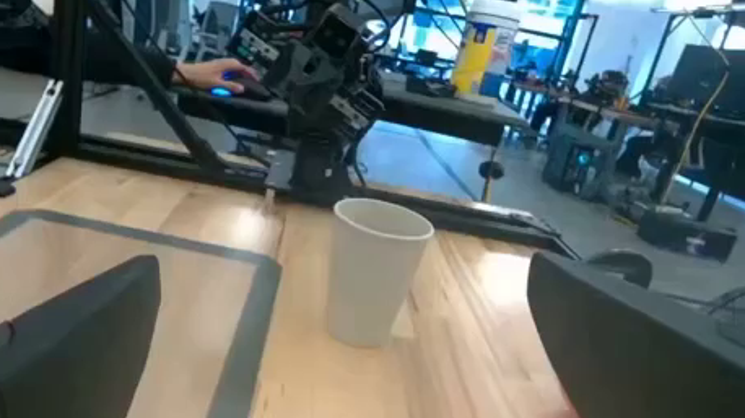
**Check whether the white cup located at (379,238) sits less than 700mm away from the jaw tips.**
Yes

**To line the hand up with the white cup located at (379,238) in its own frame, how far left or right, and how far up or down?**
Right 49mm / down 120mm

